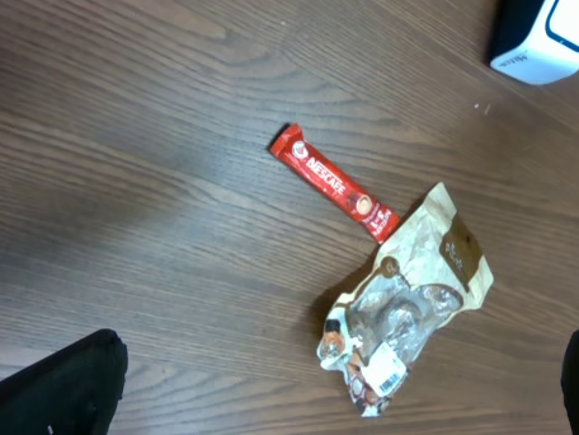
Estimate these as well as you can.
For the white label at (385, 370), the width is 4 cm.
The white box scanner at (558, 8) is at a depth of 40 cm.
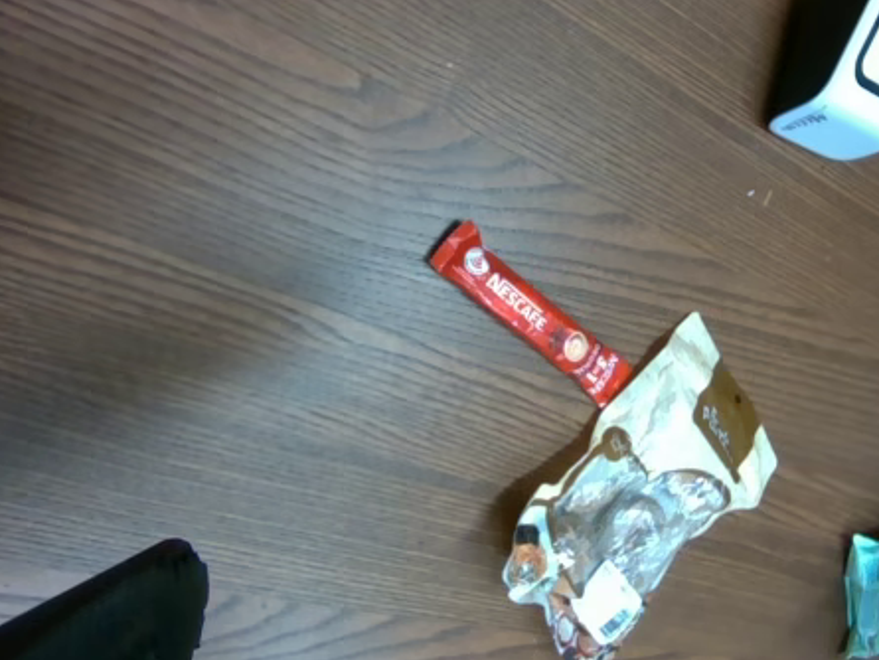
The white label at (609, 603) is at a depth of 42 cm.
